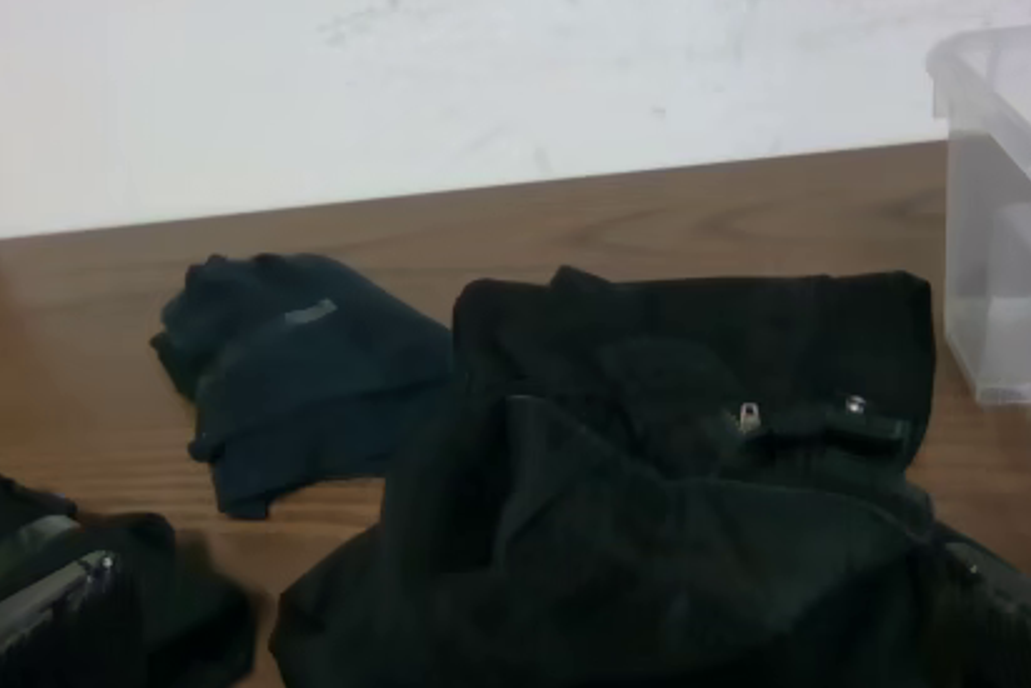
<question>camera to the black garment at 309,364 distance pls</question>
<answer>393 mm</answer>
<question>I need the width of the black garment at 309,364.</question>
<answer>122 mm</answer>
